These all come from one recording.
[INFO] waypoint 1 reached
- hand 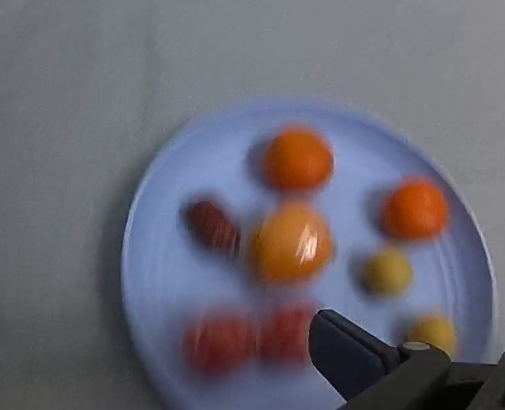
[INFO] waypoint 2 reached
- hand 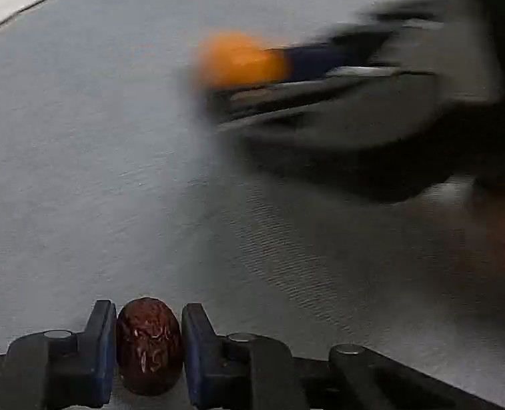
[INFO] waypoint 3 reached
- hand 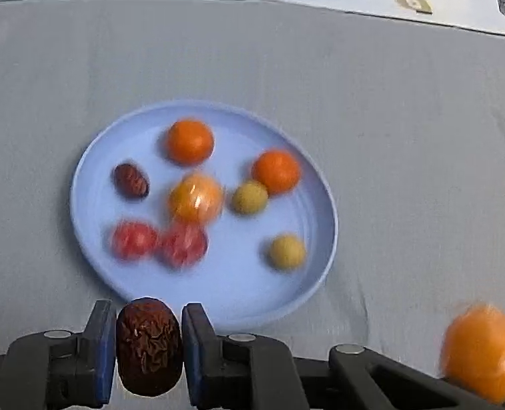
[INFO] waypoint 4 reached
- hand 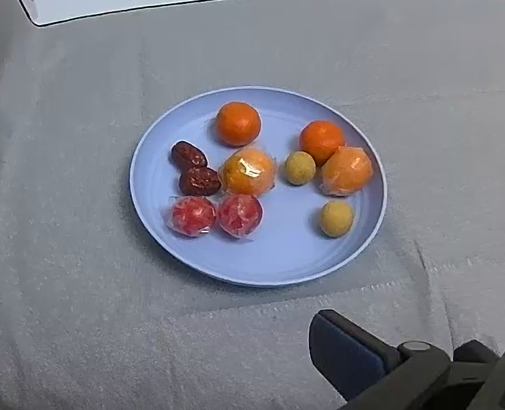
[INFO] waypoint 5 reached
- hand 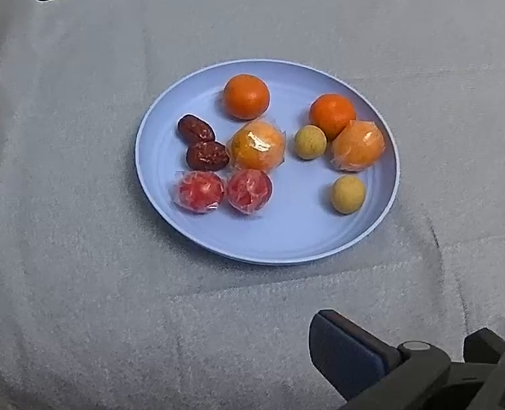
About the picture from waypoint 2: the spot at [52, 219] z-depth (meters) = 0.194
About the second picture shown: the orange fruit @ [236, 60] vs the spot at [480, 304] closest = spot at [480, 304]
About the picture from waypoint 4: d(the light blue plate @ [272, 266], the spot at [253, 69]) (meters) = 0.229
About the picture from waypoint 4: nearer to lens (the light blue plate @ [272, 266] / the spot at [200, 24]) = light blue plate @ [272, 266]
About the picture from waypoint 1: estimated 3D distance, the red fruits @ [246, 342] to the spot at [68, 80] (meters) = 0.191
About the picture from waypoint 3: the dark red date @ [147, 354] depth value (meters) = 0.125
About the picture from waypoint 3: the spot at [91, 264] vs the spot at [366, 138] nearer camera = spot at [91, 264]
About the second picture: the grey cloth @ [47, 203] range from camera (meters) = 0.199
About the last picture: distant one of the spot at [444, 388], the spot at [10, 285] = spot at [10, 285]
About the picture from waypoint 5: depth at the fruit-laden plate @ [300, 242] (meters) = 0.346
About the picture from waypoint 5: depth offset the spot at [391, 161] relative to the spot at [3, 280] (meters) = 0.053
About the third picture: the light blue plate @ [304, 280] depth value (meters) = 0.356
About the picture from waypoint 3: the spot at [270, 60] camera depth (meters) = 0.512
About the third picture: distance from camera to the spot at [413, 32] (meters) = 0.624
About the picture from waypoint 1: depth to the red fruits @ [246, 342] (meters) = 0.212
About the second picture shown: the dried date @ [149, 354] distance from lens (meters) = 0.126
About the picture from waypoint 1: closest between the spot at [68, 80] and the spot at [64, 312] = spot at [64, 312]
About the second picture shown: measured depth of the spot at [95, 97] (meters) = 0.243
